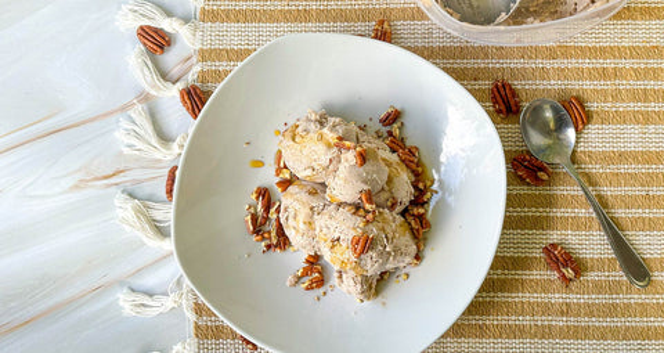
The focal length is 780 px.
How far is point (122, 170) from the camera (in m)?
0.546
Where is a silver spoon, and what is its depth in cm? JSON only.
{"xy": [558, 150], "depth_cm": 52.3}
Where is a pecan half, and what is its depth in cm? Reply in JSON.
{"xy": [531, 169], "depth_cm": 52.6}
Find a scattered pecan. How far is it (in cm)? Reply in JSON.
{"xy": [562, 263], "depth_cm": 52.1}
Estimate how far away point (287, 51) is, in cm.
50.7
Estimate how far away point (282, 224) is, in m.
0.507
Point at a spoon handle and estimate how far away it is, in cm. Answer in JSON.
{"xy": [616, 238], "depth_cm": 52.2}
